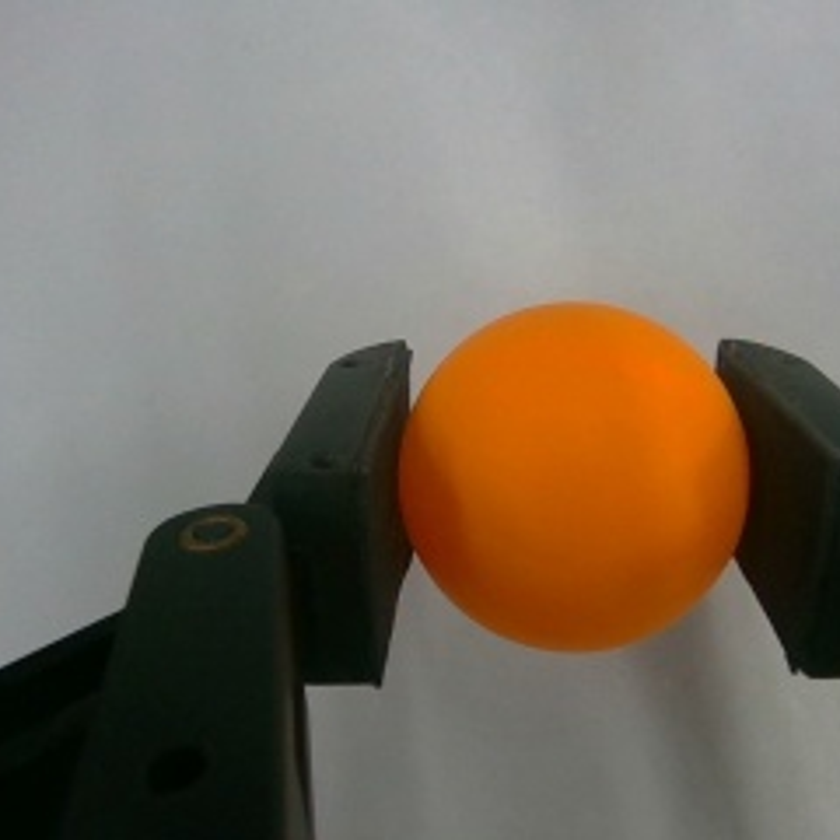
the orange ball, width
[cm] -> ~4.2 cm.
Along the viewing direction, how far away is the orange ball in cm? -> ~8.7 cm.
